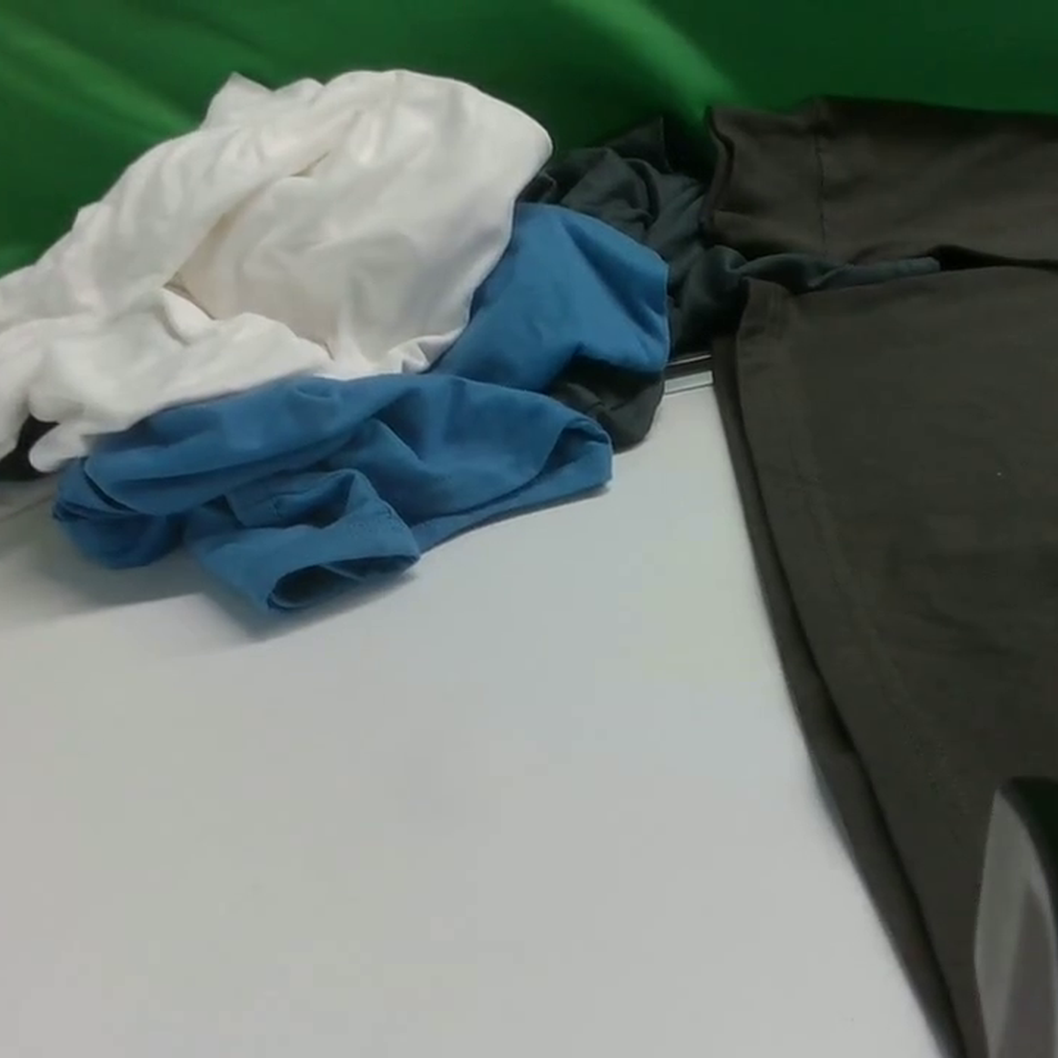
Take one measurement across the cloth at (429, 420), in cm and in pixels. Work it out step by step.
Real span ≈ 20.8 cm
Endpoints: (195, 554), (664, 287)
Span in pixels = √((664 - 195)² + (554 - 287)²) = 540 px
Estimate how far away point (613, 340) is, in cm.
50.8
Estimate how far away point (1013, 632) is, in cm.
38.2
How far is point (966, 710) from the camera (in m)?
0.357
